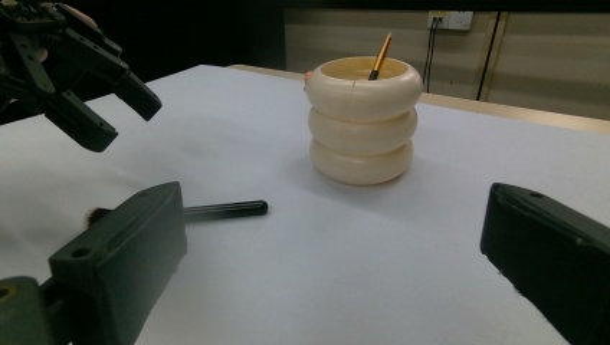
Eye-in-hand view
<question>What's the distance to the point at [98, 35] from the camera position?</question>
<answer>10.3 in</answer>
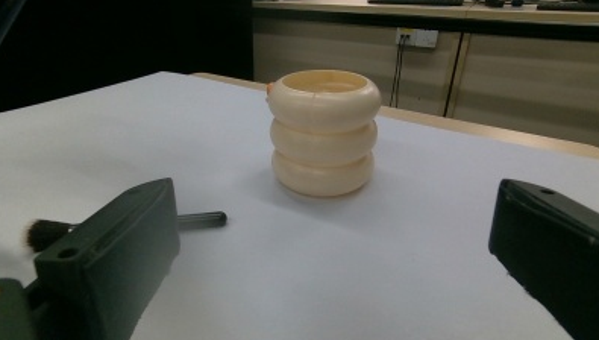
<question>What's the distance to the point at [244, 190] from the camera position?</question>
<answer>12.7 in</answer>
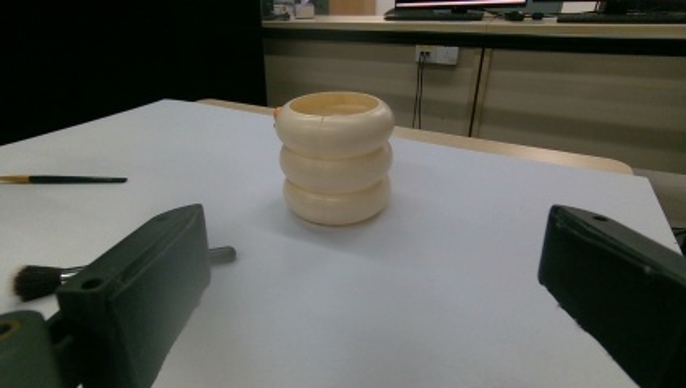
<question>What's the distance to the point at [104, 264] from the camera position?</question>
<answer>2.4 in</answer>
